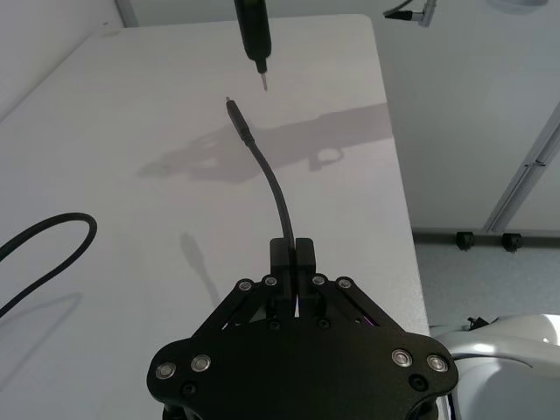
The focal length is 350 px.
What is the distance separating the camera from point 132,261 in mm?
289

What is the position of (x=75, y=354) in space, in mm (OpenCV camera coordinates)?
(-143, 101, 240)

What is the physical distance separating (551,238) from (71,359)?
144.3 cm

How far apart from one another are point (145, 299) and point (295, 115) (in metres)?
0.258

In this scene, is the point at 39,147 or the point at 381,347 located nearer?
the point at 381,347

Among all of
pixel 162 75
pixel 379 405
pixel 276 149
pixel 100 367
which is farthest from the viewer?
pixel 162 75

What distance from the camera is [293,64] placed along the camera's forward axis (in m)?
0.479

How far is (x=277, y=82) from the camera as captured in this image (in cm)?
45.2

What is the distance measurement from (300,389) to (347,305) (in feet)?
0.178

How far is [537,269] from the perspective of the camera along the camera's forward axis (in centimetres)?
112.0

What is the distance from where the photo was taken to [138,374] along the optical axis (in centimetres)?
22.8

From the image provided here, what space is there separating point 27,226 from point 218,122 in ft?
0.731

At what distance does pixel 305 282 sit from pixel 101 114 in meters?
0.405

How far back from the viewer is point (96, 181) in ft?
1.177

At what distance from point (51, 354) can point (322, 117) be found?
1.098 feet

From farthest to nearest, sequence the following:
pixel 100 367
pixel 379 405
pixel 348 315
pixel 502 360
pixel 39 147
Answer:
1. pixel 502 360
2. pixel 39 147
3. pixel 100 367
4. pixel 348 315
5. pixel 379 405

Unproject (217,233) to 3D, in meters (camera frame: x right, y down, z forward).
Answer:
(-0.054, 0.019, 0.301)

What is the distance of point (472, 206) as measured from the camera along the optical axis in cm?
107.1

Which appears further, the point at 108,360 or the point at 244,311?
the point at 108,360

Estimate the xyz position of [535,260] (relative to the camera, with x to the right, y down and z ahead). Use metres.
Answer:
(0.854, 0.164, 1.138)

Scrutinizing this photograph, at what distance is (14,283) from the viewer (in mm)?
283

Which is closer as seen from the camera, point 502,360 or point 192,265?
point 192,265

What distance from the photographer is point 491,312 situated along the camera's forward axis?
1043 mm
